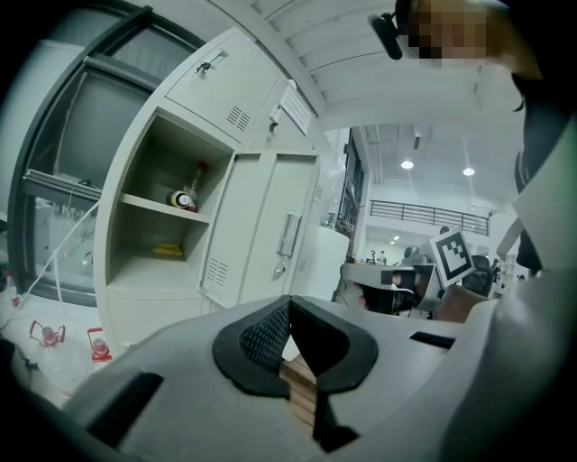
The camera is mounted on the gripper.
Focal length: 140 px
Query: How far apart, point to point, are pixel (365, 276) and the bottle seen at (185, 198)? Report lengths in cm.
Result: 52.7 cm
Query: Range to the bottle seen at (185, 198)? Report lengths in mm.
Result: 386 mm
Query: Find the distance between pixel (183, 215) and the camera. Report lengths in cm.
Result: 30.0 cm
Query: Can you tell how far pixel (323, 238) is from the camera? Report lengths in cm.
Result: 86.2 cm
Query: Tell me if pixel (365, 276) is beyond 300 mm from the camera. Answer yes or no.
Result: no
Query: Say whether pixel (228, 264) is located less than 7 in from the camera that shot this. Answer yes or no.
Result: no
